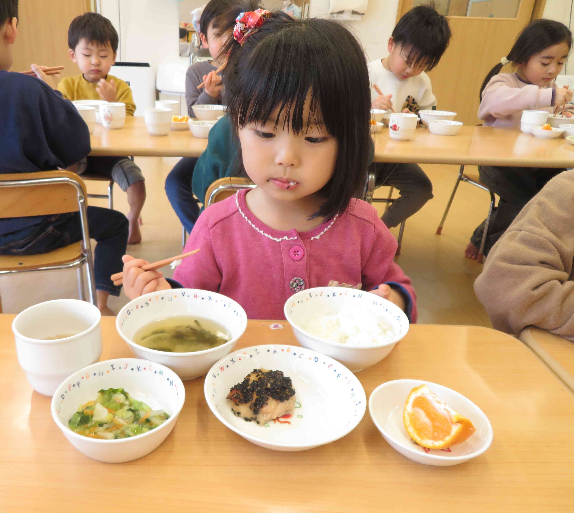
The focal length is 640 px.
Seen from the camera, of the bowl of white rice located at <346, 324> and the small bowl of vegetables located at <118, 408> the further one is the bowl of white rice.
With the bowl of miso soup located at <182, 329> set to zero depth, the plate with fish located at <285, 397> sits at -0.101 m.
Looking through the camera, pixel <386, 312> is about 0.715 m away.
